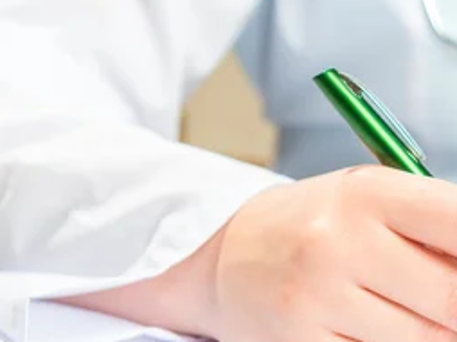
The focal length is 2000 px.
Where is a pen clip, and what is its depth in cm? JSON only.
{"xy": [385, 116], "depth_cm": 70.0}
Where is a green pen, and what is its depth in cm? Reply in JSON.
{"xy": [407, 159], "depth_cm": 69.6}
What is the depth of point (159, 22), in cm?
85.8
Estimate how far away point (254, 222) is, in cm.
69.0
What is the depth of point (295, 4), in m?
0.93
